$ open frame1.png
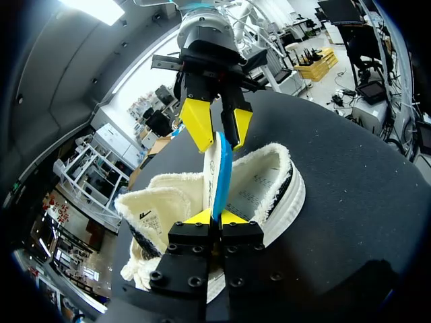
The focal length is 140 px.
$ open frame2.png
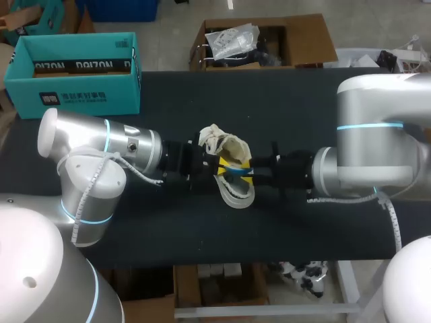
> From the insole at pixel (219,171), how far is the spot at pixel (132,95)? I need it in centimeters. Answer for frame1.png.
520.5 centimetres
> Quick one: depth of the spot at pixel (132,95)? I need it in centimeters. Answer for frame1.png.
390.4 centimetres
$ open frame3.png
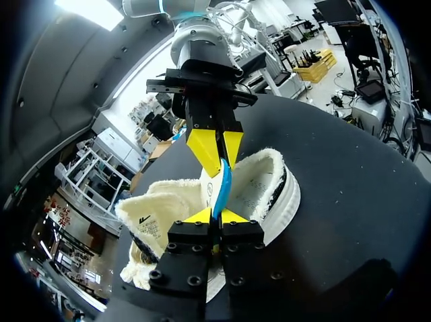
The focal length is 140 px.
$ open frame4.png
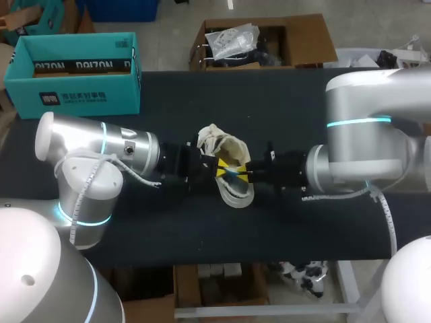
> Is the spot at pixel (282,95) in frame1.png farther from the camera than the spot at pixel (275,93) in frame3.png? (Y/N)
N
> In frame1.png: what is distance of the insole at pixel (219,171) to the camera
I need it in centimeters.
10.0 centimetres
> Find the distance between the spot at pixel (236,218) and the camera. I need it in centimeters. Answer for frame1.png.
9.1 centimetres
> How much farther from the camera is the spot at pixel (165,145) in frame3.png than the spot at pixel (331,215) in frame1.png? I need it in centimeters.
144.7 centimetres
